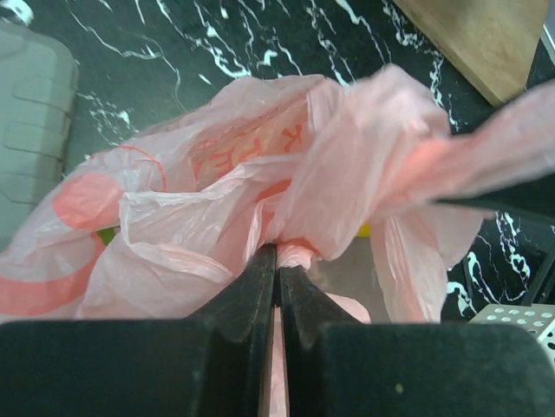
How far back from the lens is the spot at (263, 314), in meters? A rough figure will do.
0.08

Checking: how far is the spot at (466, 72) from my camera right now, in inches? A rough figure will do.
17

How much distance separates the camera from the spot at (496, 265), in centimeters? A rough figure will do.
43

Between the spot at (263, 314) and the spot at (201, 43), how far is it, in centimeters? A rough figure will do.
26

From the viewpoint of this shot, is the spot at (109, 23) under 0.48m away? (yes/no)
Yes

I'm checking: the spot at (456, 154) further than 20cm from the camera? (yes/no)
No

